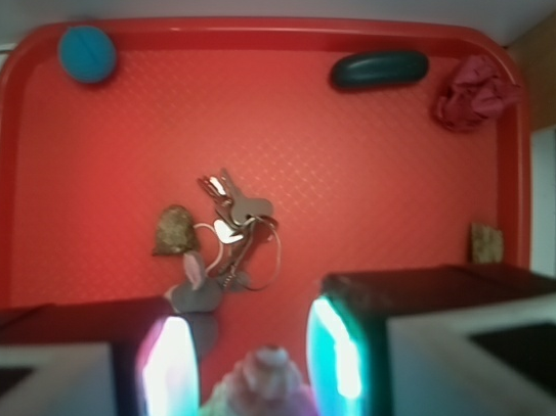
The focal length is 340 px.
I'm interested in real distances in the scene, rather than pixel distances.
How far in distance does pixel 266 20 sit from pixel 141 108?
115mm

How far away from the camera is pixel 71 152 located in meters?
0.247

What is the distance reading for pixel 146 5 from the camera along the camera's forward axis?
8.99 inches

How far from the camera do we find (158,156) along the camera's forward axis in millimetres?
249

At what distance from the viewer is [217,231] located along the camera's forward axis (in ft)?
0.804

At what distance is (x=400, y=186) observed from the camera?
0.255 m

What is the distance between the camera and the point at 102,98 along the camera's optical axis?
0.817 feet

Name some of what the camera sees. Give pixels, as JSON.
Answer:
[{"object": "shell", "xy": [261, 398]}]

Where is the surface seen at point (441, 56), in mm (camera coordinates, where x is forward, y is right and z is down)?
(259, 127, -116)

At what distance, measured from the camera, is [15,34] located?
243mm

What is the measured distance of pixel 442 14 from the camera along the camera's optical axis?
23.8 centimetres

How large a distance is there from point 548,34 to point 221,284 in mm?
288

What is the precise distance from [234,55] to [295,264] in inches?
6.48

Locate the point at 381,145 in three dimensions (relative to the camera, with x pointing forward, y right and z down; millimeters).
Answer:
(256, 77, -46)

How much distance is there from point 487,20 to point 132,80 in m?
0.270
